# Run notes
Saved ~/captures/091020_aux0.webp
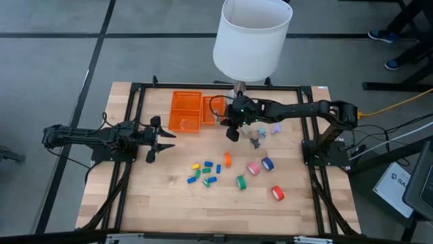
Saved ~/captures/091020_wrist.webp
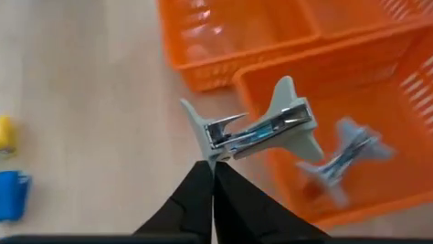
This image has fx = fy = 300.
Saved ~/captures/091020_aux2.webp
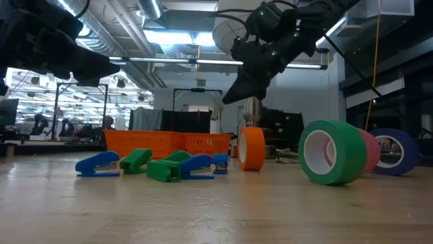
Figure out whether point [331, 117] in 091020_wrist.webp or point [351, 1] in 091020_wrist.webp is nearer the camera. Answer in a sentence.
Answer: Looking at point [351, 1] in 091020_wrist.webp and point [331, 117] in 091020_wrist.webp, what sits nearer the lens is point [331, 117] in 091020_wrist.webp.
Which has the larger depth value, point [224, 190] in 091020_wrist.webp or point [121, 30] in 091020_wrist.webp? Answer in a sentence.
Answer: Of point [224, 190] in 091020_wrist.webp and point [121, 30] in 091020_wrist.webp, the one farther from the camera is point [121, 30] in 091020_wrist.webp.
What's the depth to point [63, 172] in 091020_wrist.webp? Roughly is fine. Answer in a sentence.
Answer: Point [63, 172] in 091020_wrist.webp has a depth from the camera of 238 mm.
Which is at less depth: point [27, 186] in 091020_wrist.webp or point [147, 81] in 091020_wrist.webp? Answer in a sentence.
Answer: Of point [27, 186] in 091020_wrist.webp and point [147, 81] in 091020_wrist.webp, the one in front from the camera's view is point [27, 186] in 091020_wrist.webp.
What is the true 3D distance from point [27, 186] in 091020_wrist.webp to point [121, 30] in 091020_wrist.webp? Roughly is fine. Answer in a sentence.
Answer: Point [27, 186] in 091020_wrist.webp and point [121, 30] in 091020_wrist.webp are 180 mm apart.
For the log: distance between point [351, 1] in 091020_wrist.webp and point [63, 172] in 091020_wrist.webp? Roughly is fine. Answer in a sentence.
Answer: Point [63, 172] in 091020_wrist.webp lies at a distance from point [351, 1] in 091020_wrist.webp of about 320 mm.
